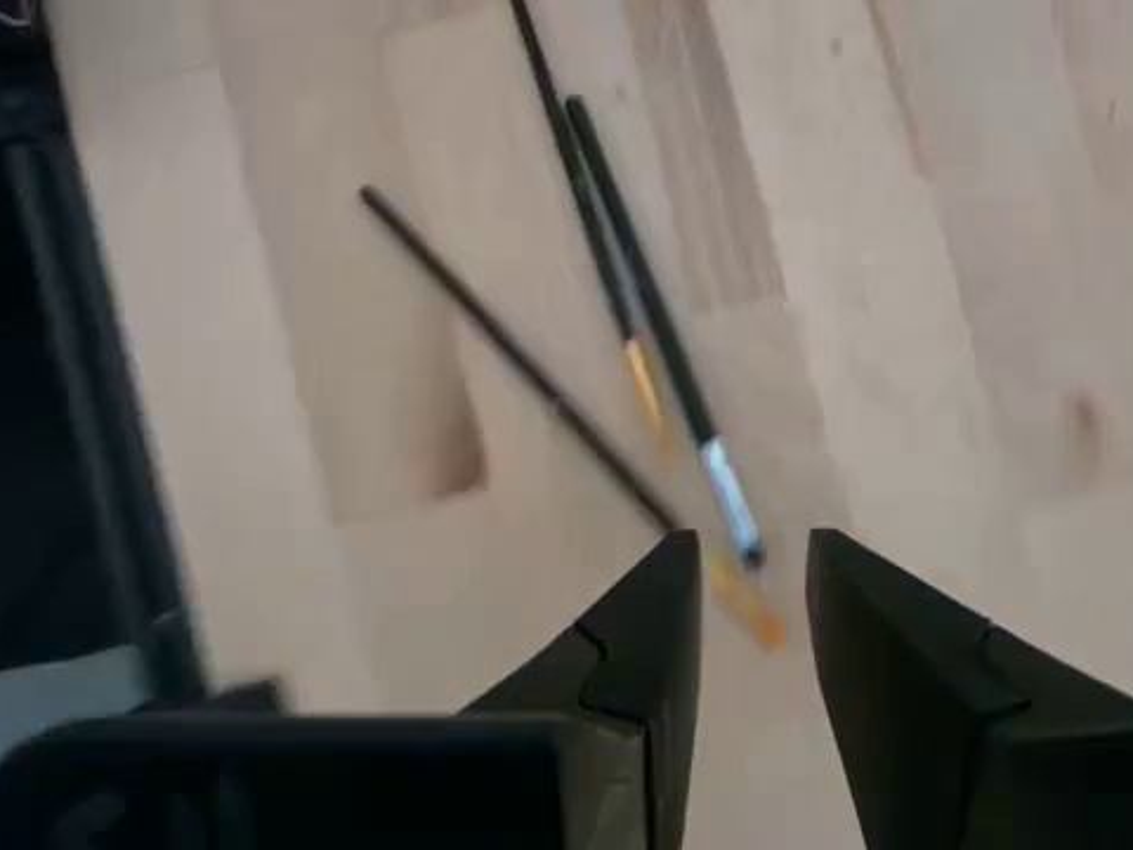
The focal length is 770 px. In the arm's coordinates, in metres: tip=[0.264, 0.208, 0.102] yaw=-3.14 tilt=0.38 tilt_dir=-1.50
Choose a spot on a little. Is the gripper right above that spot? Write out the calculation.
Little: pixel (730, 497)
Where the gripper would land: (723, 504)
Gap right in the image ≈ 0.002 m
Gap up in the image ≈ 0.002 m
Image right, in the arm's axes = (cos(yaw), sin(yaw)) = (cos(-3.14), sin(-3.14)) = (-1.000, -0.002)
Image up, in the arm's axes = (-sin(yaw), cos(yaw)) = (0.002, -1.000)
Move = gap right × image right + gap up × image up = 0.002 × (-1.000, -0.002) + 0.002 × (0.002, -1.000) = (-0.002, -0.002) m
Goal = tip + move = (0.264, 0.208) + (-0.002, -0.002) = (0.262, 0.206) m
Length of the move = √((-0.002)² + (-0.002)²) = 0.003 m
Lined up (within 0.02 m)? 0.003 < 0.02, so yes
